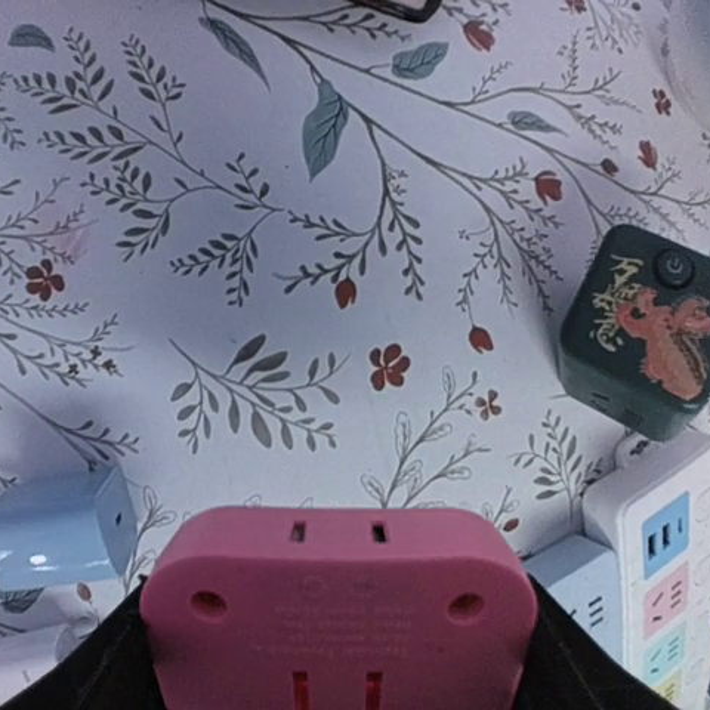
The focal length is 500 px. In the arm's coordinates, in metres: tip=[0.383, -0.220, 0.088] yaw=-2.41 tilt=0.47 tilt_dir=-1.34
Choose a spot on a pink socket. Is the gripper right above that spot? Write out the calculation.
Pink socket: pixel (337, 607)
Spot straight below the gripper: (337, 603)
Offset right in the picture ~ -0.006 m
Offset up in the picture ~ 0.013 m
Picture right, in the arm's axes = (cos(yaw), sin(yaw)) = (cos(-2.41), sin(-2.41)) = (-0.744, -0.668)
Picture up, in the arm's axes = (-sin(yaw), cos(yaw)) = (0.668, -0.744)
Move = offset right * picture right + offset up * picture up = -0.006 * (-0.744, -0.668) + 0.013 * (0.668, -0.744) = (0.013, -0.006) m
New position = tip + move = (0.383, -0.220) + (0.013, -0.006) = (0.396, -0.226) m
Length of the move = sqrt(0.013**2 + (-0.006)**2) = 0.014 m
Lined up (within 0.02 m)? 0.014 < 0.02, so yes
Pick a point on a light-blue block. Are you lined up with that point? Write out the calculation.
Light-blue block: pixel (52, 525)
Spot straight below the gripper: (337, 603)
Offset right in the picture ~ -0.072 m
Offset up in the picture ~ 0.001 m
Picture right, in the arm's axes = (cos(yaw), sin(yaw)) = (cos(-2.41), sin(-2.41)) = (-0.744, -0.668)
Picture up, in the arm's axes = (-sin(yaw), cos(yaw)) = (0.668, -0.744)
Move = offset right * picture right + offset up * picture up = -0.072 * (-0.744, -0.668) + 0.001 * (0.668, -0.744) = (0.054, 0.047) m
New position = tip + move = (0.383, -0.220) + (0.054, 0.047) = (0.437, -0.173) m
Length of the move = sqrt(0.054**2 + 0.047**2) = 0.072 m
Lined up (within 0.02 m)? 0.072 >= 0.02, so no
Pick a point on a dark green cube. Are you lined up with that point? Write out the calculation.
Dark green cube: pixel (651, 329)
Spot straight below the gripper: (337, 603)
Offset right in the picture ~ 0.110 m
Offset up in the picture ~ 0.056 m
Picture right, in the arm's axes = (cos(yaw), sin(yaw)) = (cos(-2.41), sin(-2.41)) = (-0.744, -0.668)
Picture up, in the arm's axes = (-sin(yaw), cos(yaw)) = (0.668, -0.744)
Move = offset right * picture right + offset up * picture up = 0.110 * (-0.744, -0.668) + 0.056 * (0.668, -0.744) = (-0.044, -0.115) m
New position = tip + move = (0.383, -0.220) + (-0.044, -0.115) = (0.339, -0.335) m
Length of the move = sqrt((-0.044)**2 + (-0.115)**2) = 0.123 m
Lined up (within 0.02 m)? 0.123 >= 0.02, so no
